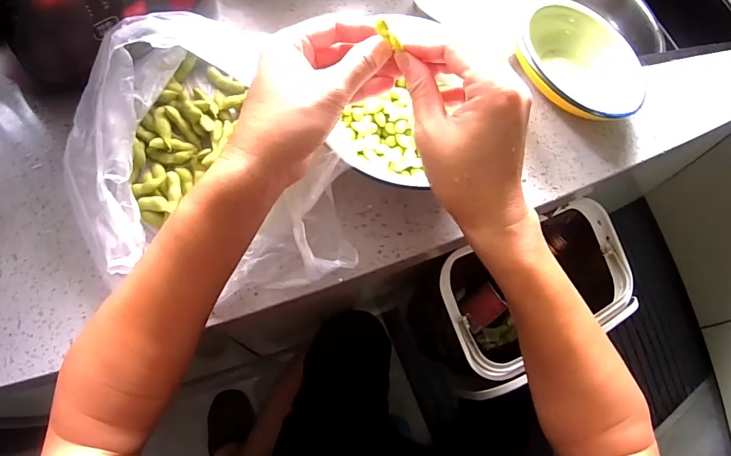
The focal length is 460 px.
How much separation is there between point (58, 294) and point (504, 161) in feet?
1.201

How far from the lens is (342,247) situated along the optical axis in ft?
1.153

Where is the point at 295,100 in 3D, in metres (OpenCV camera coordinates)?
(-0.042, -0.077, 0.267)

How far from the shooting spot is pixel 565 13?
1.415ft

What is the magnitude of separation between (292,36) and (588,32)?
0.352m

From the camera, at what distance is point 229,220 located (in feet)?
0.900

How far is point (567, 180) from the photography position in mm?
428

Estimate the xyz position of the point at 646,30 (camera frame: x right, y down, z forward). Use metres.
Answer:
(0.584, -0.398, 0.743)

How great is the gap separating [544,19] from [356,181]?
0.920 ft

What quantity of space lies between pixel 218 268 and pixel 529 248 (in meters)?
0.206

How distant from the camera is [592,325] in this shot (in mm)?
305

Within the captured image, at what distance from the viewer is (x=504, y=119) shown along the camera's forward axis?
0.257 meters

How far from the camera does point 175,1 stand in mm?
372

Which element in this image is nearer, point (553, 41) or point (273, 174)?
point (273, 174)

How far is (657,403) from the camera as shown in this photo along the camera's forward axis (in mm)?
1177

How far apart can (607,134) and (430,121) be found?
0.962 feet

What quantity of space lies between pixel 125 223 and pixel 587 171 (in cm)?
44.0

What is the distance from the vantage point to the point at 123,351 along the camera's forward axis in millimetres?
258

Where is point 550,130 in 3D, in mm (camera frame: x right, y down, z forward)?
(195, -101, 444)
